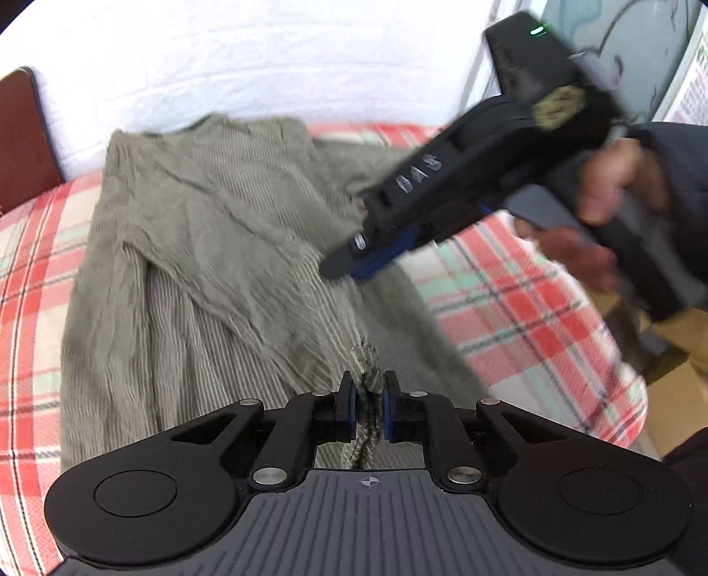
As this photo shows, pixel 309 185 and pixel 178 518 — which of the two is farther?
pixel 309 185

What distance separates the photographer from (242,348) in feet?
0.85

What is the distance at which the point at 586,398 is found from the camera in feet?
0.91

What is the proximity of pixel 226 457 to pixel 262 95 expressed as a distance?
1.817 feet

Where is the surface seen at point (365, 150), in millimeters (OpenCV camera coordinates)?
(4, -205, 425)

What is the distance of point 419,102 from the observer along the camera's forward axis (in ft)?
1.84

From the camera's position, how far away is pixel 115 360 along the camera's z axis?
0.757ft

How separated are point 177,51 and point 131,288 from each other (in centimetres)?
36.4

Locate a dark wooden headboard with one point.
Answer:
(22, 138)

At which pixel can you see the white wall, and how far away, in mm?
(266, 58), 398 mm

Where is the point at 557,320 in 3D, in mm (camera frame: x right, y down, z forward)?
(223, 25, 330)

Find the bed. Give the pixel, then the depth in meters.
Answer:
(522, 310), 0.331 meters

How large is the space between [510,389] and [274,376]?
210 millimetres

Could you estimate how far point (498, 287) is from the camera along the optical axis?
344 mm

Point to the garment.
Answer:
[213,248]

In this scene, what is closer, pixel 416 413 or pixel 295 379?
pixel 416 413

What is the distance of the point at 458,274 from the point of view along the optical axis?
34.5 centimetres

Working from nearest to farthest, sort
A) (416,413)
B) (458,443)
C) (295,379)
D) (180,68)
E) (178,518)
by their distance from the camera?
1. (178,518)
2. (458,443)
3. (416,413)
4. (295,379)
5. (180,68)

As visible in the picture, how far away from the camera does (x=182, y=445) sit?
0.07 metres

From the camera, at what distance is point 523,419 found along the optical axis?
3.11 inches

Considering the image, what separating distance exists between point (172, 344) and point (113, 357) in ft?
0.22
